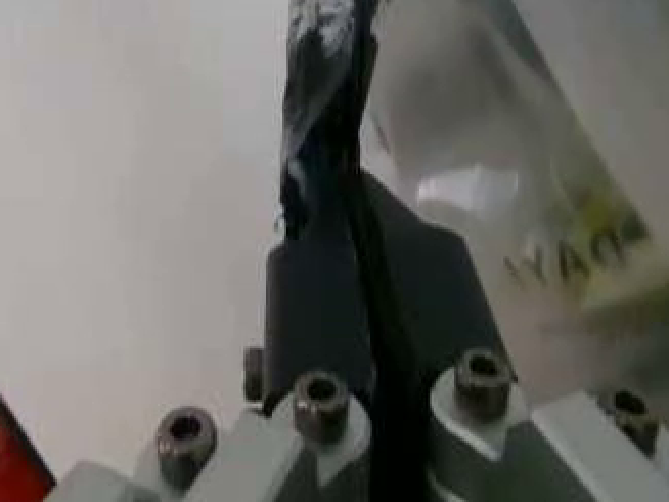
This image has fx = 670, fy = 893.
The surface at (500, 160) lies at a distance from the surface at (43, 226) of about 47.5 cm.
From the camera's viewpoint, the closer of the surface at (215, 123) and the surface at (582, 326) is the surface at (582, 326).
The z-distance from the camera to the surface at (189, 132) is 47.2 cm.
